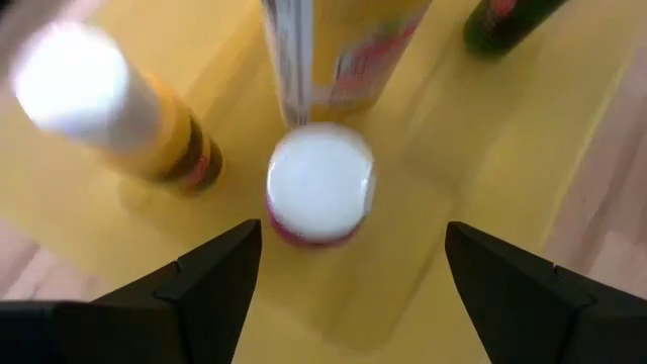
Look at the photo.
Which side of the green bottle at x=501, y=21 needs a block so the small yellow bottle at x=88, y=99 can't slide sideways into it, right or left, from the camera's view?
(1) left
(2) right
1
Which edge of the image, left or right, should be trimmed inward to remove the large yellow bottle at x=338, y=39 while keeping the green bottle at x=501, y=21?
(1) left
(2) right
1
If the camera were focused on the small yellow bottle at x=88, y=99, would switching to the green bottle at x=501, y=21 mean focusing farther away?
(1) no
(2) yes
2
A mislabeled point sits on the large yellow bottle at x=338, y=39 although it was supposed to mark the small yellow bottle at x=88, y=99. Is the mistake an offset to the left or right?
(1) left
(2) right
2
